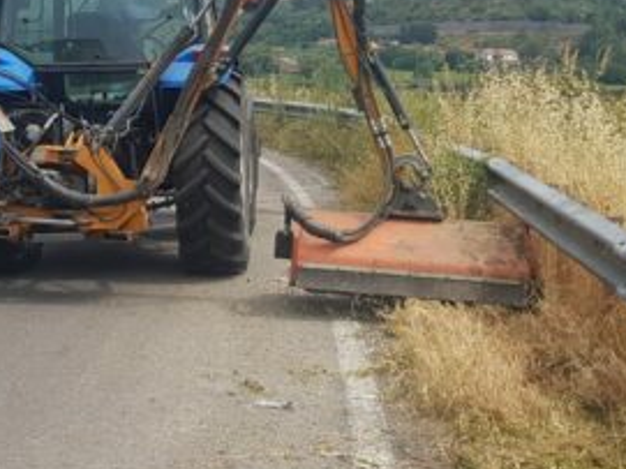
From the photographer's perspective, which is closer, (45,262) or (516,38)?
(45,262)

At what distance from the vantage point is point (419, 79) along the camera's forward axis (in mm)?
16959

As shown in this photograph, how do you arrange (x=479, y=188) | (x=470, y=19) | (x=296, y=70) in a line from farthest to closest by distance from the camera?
(x=470, y=19) > (x=296, y=70) > (x=479, y=188)

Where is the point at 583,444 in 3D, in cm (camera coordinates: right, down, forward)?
(96, 75, 571)

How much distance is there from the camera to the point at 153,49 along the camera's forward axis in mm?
11018

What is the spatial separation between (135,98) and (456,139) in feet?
17.1

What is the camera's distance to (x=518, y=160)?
39.5 feet

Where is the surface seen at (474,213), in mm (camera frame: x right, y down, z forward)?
(1230, -168, 11903)

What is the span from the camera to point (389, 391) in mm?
7027

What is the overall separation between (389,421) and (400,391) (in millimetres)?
492

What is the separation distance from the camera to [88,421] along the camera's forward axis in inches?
253

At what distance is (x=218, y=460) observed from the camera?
5.88 m

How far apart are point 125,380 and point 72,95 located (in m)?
4.26

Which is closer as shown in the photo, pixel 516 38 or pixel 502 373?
pixel 502 373

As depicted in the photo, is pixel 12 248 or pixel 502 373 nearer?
pixel 502 373

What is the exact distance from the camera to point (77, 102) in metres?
11.0

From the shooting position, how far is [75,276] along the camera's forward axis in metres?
10.7

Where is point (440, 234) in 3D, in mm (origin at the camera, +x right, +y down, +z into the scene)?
(754, -5, 9283)

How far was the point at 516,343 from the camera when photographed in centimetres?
752

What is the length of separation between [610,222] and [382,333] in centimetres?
168

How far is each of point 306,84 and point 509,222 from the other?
1382 centimetres

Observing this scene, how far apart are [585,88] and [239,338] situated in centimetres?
553

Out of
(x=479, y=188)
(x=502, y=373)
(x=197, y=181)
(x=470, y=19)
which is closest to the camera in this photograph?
(x=502, y=373)
